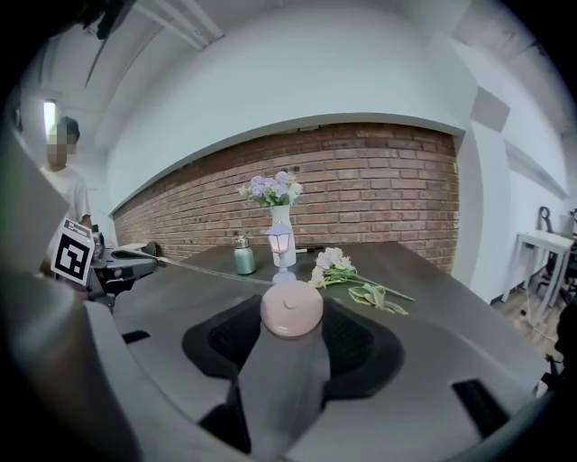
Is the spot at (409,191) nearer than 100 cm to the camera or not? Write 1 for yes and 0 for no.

1

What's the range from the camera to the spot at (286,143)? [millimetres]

702

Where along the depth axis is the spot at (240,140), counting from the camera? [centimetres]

69.7

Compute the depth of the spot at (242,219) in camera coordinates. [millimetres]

851

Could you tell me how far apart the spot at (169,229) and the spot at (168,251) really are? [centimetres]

26.5

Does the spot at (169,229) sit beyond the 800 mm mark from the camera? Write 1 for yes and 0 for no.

1

